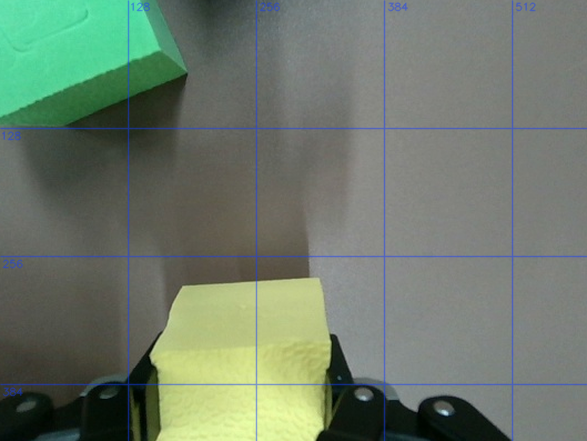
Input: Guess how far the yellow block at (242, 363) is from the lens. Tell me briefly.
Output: The depth of the yellow block at (242, 363) is 12.6 centimetres.
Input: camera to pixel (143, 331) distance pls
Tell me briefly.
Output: The depth of pixel (143, 331) is 20.6 centimetres.
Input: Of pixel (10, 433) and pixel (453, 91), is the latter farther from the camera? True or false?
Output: true
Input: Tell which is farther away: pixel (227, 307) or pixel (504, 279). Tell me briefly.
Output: As for pixel (227, 307) and pixel (504, 279), the farther away is pixel (504, 279).
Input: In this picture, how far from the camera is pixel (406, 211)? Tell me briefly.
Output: The camera is separated from pixel (406, 211) by 20.6 centimetres.
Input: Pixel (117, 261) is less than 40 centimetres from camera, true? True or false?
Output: true
